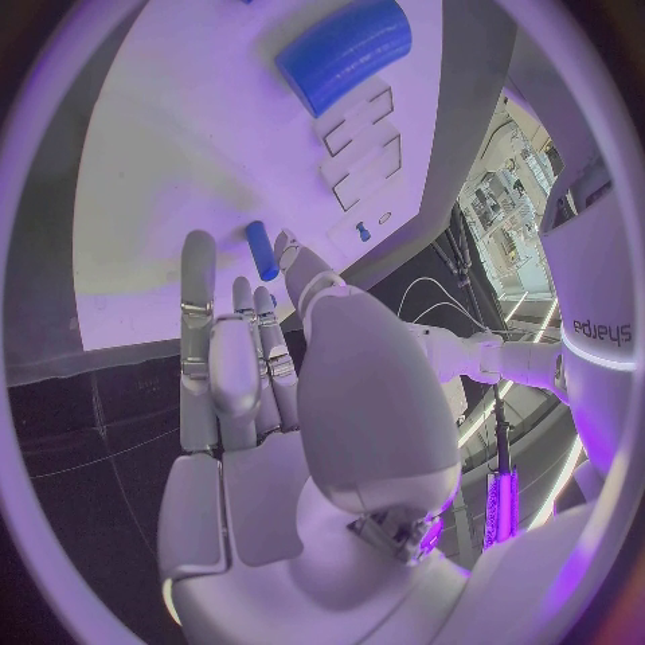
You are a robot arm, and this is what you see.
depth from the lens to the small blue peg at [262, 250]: 12.6cm
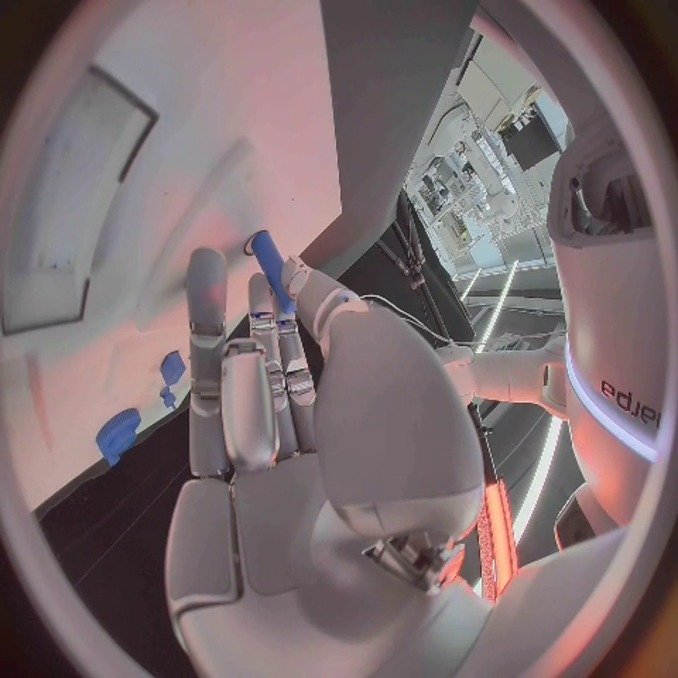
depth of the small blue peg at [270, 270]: 12.2cm
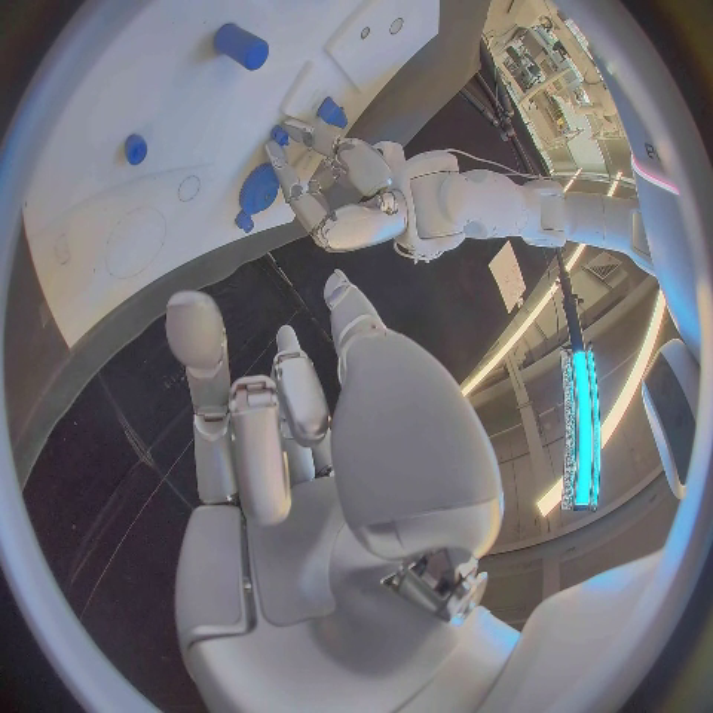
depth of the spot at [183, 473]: 48.7cm
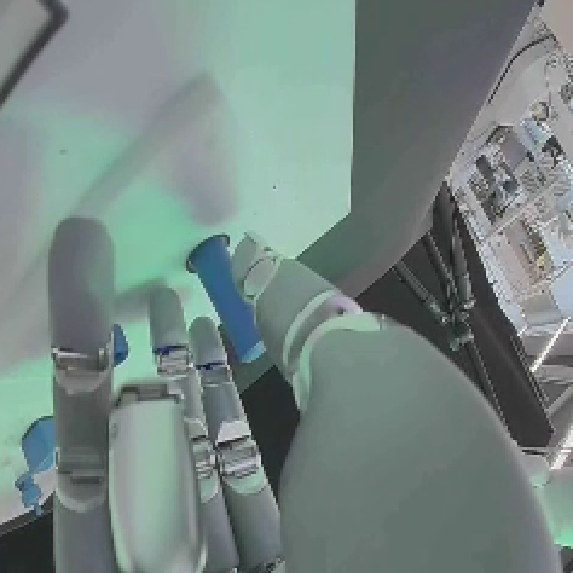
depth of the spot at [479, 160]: 301.5cm
